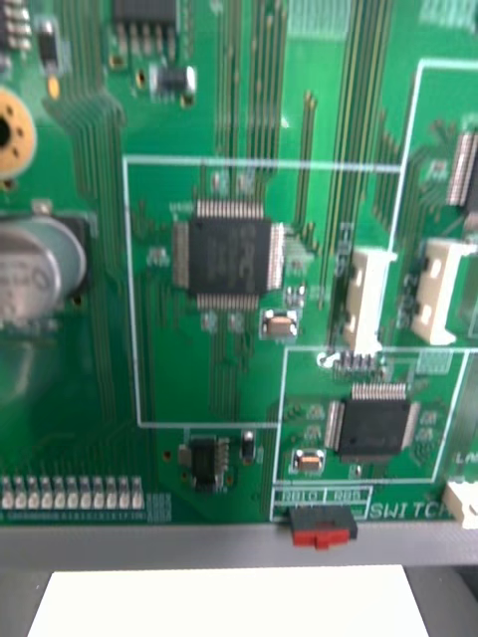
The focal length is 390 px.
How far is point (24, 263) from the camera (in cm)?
3.8
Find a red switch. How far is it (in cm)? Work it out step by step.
Location: (321, 526)
Edges: (291, 527), (357, 527)
Span in pixels = 357 - 291 = 66 px
True span: about 1.0 cm
Distance = focal length * true span / span in pixels = 390 * 1.0 / 66 = 5.9 cm
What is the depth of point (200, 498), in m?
0.062
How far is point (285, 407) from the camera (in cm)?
5.7
